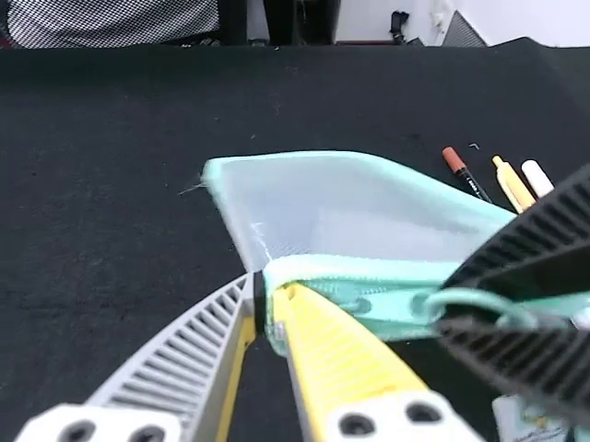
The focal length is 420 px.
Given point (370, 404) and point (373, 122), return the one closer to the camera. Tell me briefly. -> Between point (370, 404) and point (373, 122), the one closer to the camera is point (370, 404).
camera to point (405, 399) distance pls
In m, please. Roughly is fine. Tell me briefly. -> The camera sees point (405, 399) at a depth of 0.07 m.
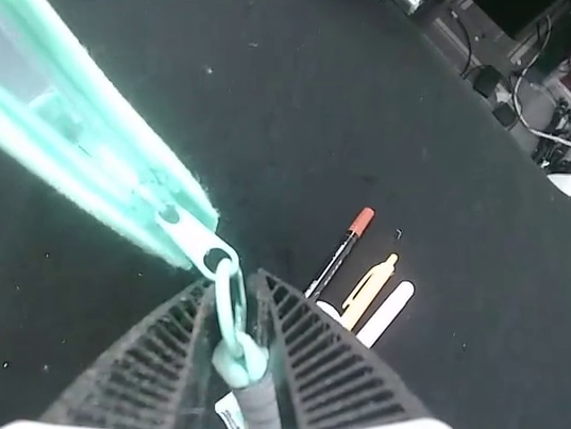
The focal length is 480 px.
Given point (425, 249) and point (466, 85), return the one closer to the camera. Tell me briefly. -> Between point (425, 249) and point (466, 85), the one closer to the camera is point (425, 249).
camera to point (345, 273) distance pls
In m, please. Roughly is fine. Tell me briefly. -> The camera sees point (345, 273) at a depth of 0.35 m.
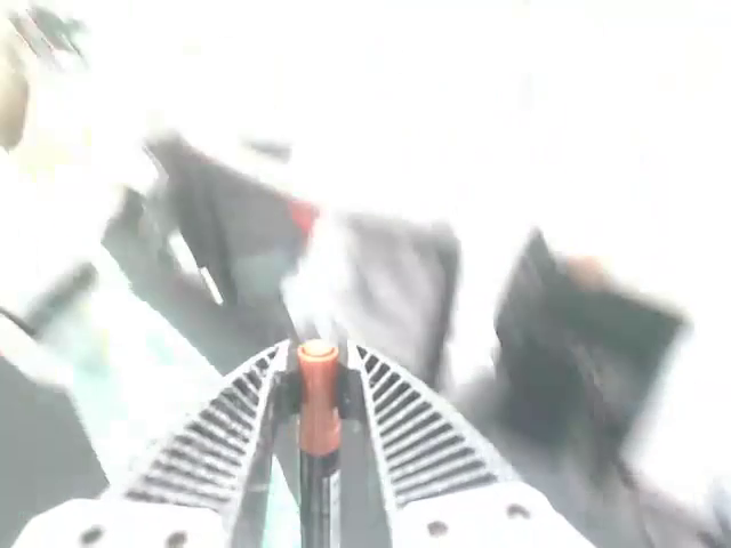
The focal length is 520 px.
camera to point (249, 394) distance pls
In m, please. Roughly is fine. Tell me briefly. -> The camera sees point (249, 394) at a depth of 0.10 m.
